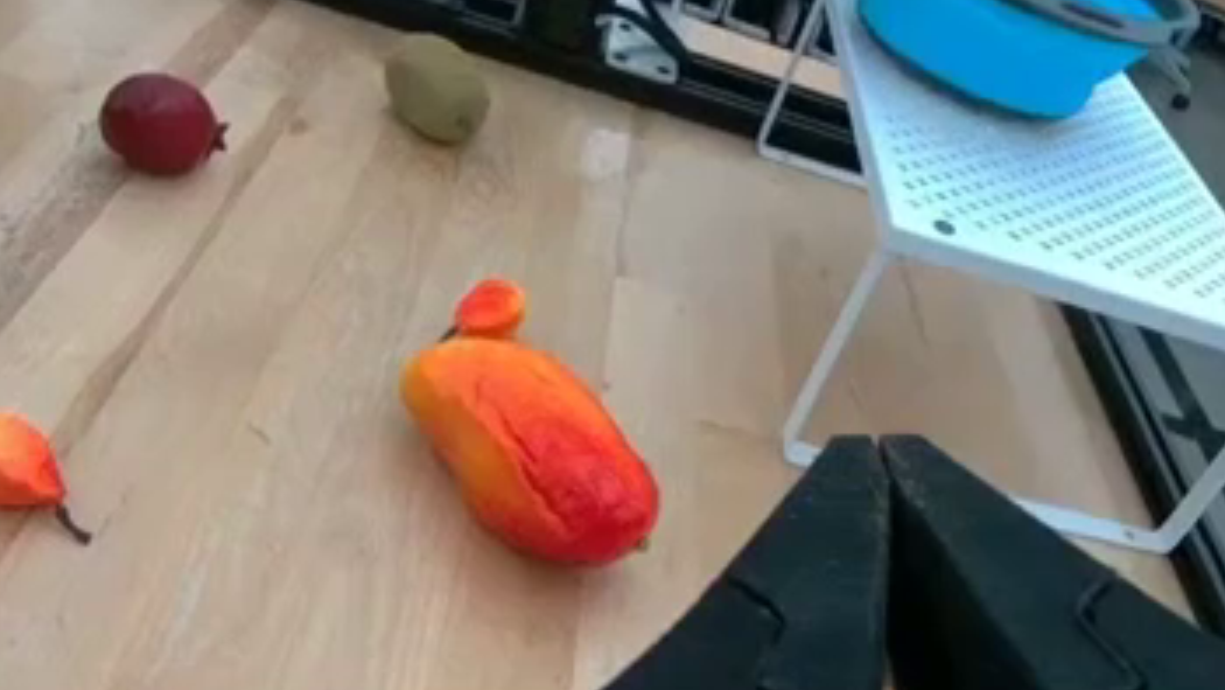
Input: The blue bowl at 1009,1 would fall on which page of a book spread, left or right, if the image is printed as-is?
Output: right
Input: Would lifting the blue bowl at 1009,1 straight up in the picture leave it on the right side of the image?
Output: yes
